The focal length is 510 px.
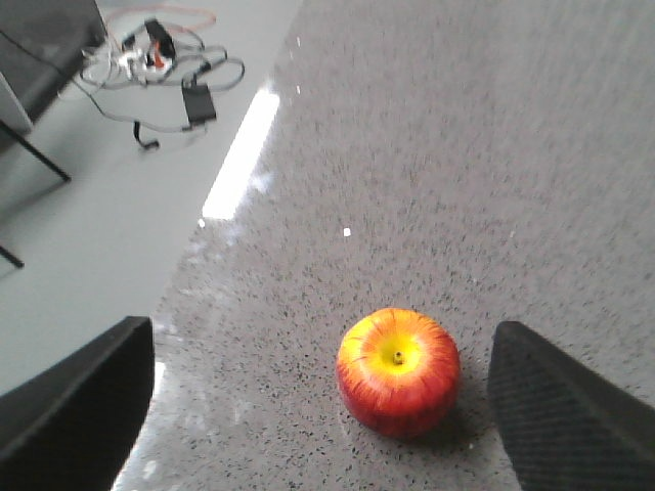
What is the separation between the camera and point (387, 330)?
29.8 cm

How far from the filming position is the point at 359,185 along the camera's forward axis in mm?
464

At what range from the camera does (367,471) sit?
0.310m

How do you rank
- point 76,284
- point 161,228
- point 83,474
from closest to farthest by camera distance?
point 83,474 → point 76,284 → point 161,228

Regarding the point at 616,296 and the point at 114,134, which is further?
the point at 114,134

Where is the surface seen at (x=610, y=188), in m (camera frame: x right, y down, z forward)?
(0.255, -0.037, 0.455)

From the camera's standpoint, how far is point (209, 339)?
0.369m

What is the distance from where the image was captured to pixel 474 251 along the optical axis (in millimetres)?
413

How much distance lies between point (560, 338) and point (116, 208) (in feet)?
4.973

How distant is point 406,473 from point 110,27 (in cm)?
255.5

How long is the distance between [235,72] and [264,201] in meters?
1.789

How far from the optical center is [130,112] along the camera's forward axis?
1.938 metres

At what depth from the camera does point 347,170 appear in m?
0.477

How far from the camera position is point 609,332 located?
36.5cm

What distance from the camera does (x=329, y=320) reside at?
0.375 m

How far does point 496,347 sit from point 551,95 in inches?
19.83

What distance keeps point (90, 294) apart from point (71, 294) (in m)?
0.054

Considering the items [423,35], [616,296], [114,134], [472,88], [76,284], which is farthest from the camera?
[114,134]

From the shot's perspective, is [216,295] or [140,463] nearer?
[140,463]

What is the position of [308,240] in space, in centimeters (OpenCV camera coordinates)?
(-1.4, 1.0, 42.4)

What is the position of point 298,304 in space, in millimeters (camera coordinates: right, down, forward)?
(-21, 57, 385)

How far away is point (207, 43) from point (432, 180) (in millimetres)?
2039

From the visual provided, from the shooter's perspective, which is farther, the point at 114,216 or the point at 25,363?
the point at 114,216
